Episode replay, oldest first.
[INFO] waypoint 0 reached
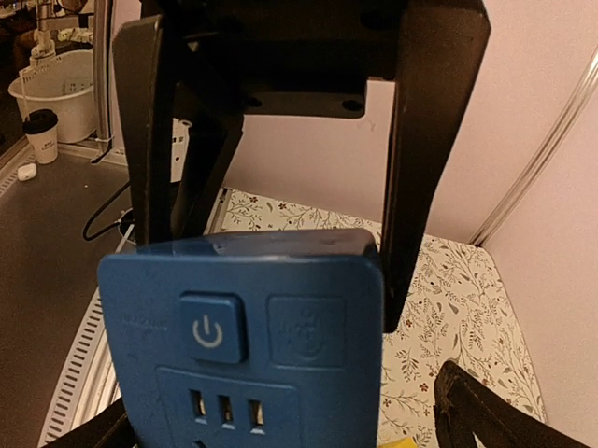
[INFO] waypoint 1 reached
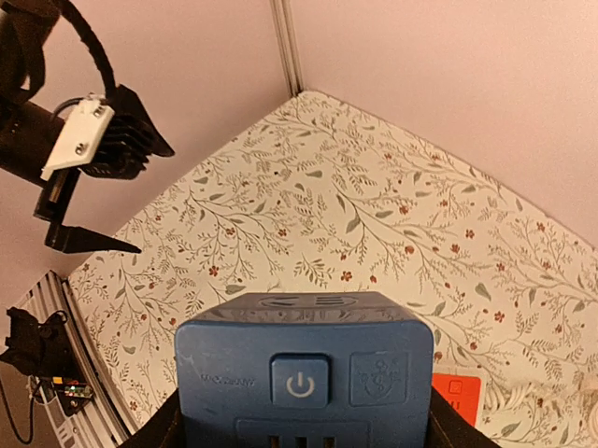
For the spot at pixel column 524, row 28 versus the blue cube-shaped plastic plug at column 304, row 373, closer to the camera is the blue cube-shaped plastic plug at column 304, row 373.
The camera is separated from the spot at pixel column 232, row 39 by 582 millimeters.
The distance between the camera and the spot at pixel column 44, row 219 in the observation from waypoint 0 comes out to 475 millimeters.
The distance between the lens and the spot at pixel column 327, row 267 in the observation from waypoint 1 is 469 millimeters.
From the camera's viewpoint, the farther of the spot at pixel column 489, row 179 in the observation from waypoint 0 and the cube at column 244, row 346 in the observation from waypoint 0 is the spot at pixel column 489, row 179 in the observation from waypoint 0.
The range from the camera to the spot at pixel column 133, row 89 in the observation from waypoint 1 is 500 millimeters.
